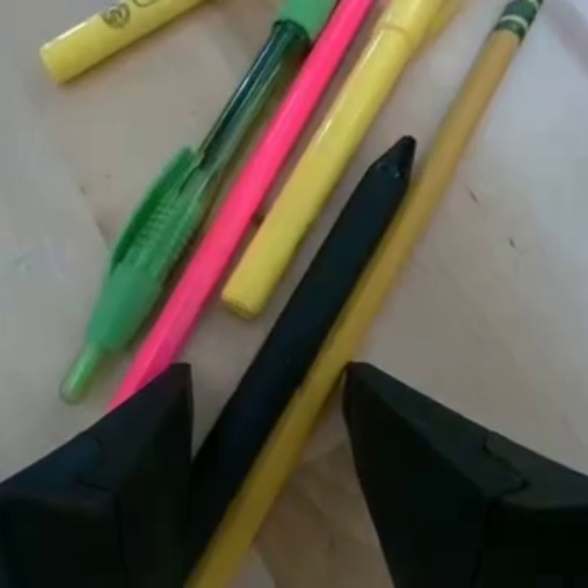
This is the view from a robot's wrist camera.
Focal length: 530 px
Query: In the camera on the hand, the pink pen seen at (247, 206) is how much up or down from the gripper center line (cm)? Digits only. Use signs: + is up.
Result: +4
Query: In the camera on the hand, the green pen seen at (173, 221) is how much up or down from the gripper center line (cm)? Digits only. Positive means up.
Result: +3
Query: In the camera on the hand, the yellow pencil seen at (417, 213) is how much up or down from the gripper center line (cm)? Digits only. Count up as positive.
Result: +4
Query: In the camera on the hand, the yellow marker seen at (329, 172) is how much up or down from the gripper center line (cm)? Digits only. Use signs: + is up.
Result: +4
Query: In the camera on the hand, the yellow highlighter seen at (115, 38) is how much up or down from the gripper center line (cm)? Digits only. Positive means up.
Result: +7
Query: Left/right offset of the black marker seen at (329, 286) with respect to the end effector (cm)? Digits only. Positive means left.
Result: -1
